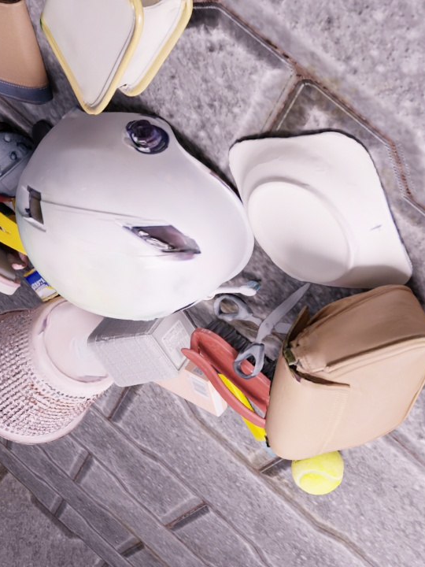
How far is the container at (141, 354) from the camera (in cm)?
95.2
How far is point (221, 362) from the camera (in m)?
0.849
